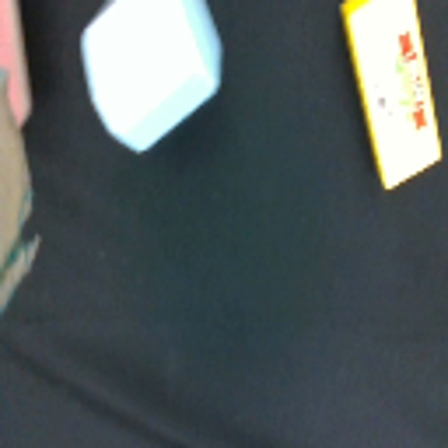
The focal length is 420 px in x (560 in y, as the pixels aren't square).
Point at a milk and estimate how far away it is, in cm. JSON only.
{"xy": [155, 68], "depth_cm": 21.6}
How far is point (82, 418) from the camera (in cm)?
37.8
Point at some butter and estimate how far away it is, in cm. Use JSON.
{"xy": [400, 85], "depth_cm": 26.3}
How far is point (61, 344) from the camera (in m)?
0.350
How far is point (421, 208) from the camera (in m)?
0.313
